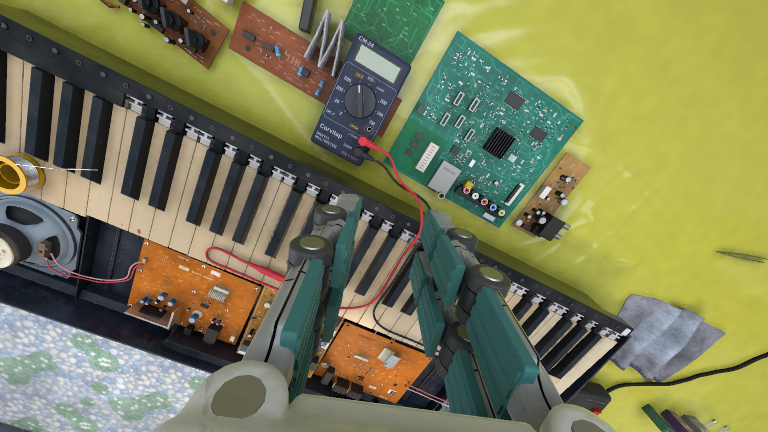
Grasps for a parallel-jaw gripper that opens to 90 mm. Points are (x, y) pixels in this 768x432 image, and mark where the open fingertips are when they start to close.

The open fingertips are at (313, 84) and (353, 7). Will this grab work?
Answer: Yes

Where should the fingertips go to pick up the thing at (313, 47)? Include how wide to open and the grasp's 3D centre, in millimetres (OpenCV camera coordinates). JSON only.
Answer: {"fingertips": [[315, 75], [349, 17]], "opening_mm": 68, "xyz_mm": [-57, -184, 300]}

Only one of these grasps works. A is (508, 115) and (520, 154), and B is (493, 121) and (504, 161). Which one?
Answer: B

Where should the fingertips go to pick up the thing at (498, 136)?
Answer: [[482, 132], [513, 152]]

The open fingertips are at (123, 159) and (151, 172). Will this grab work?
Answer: Yes

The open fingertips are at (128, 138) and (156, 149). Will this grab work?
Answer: Yes

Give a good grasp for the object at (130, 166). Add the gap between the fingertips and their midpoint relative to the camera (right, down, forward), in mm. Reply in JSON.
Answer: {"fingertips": [[124, 155], [153, 166]], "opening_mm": 29, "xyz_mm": [-257, -58, 288]}

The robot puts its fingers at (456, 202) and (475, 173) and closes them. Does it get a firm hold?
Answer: Yes

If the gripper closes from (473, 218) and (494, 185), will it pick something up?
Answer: Yes

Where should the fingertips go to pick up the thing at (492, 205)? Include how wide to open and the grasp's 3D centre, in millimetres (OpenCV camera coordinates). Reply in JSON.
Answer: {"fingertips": [[472, 211], [489, 189]], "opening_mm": 36, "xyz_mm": [129, -21, 367]}

